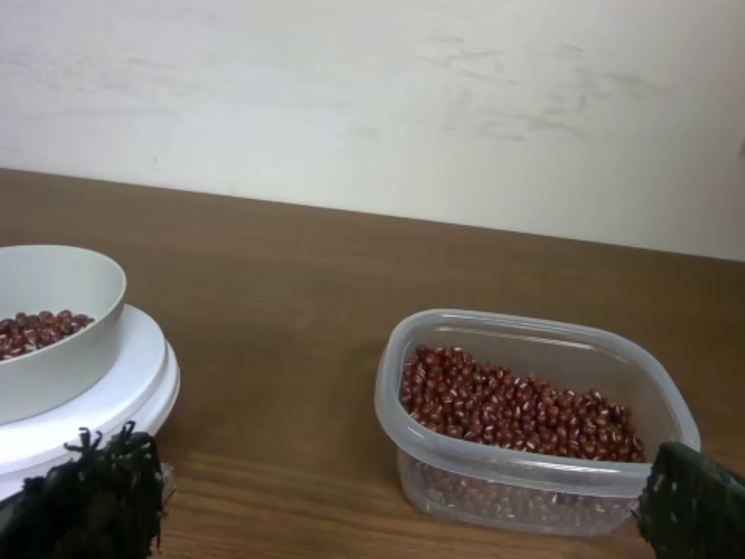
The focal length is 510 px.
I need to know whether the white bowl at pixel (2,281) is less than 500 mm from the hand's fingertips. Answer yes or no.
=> yes
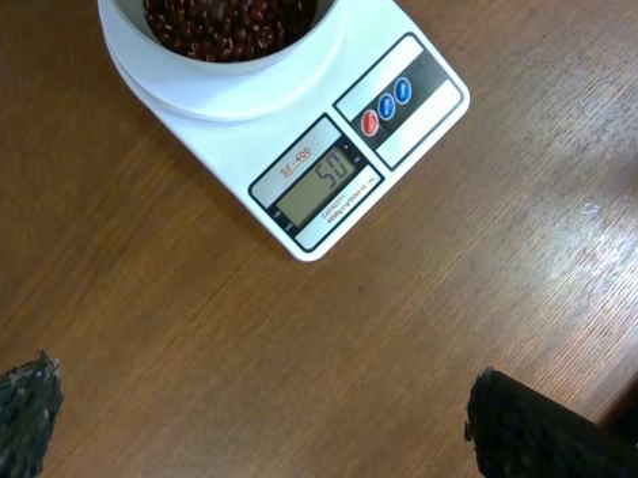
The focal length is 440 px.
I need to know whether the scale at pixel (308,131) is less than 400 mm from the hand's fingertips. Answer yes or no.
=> yes
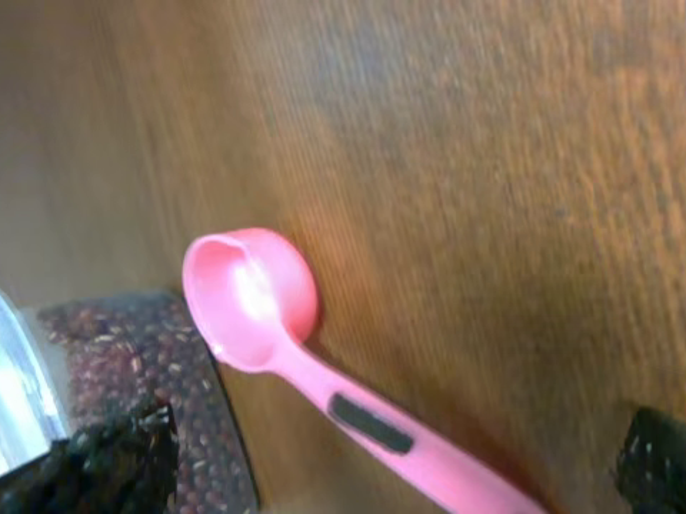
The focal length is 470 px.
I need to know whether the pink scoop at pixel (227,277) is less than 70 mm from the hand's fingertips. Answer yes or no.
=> no
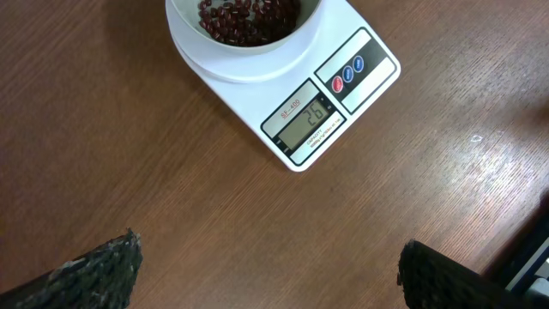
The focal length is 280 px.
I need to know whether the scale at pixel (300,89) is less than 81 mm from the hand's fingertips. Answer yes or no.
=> no
